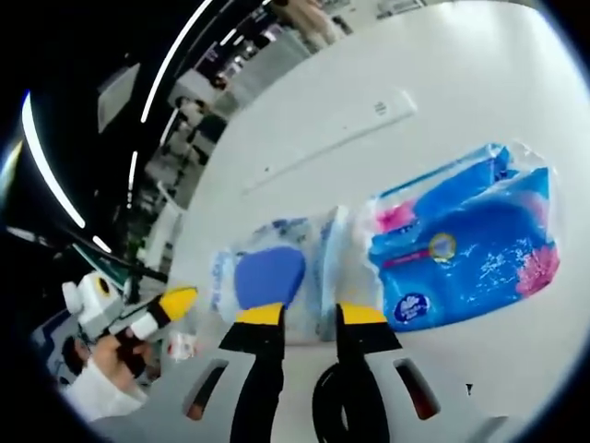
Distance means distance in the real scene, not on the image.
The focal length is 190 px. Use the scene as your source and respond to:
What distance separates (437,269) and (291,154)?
0.246 m

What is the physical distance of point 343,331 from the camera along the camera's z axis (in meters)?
0.083

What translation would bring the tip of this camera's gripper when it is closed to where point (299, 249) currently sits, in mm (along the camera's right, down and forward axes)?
(-17, -25, 50)

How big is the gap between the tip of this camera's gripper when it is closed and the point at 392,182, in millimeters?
108

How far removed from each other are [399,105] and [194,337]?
461 mm

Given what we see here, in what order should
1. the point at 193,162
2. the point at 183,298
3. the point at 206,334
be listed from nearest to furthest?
1. the point at 183,298
2. the point at 206,334
3. the point at 193,162

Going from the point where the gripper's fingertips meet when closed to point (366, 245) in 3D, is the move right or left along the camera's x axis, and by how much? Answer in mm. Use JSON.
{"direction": "right", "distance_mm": 23}

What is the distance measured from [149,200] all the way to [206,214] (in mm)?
4828

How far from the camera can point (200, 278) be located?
0.327m

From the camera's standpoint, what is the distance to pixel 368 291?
0.117 metres

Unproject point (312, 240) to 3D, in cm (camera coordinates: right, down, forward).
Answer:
(0.5, 2.1, 17.0)

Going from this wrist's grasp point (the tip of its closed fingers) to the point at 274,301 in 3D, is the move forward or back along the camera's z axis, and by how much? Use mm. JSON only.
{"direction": "forward", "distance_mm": 40}

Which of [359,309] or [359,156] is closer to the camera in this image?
[359,309]

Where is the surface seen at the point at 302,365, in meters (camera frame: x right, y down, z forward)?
(-0.003, 0.126, 0.130)

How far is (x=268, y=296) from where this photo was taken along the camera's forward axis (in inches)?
6.86

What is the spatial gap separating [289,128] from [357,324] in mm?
333

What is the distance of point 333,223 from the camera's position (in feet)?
0.472

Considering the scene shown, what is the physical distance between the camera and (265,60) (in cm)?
66.8

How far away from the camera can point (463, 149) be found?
11.6 cm

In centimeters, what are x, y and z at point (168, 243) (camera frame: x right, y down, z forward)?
(-138.4, 27.3, 159.9)

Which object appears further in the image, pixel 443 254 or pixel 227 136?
pixel 227 136

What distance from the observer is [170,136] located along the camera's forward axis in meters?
3.382

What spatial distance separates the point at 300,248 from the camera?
6.92 inches

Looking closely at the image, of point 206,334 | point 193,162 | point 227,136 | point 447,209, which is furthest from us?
point 193,162

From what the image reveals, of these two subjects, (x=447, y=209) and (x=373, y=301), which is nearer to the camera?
(x=447, y=209)

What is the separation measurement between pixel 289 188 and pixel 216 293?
17.3 cm

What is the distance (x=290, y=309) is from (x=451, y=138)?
0.207 m
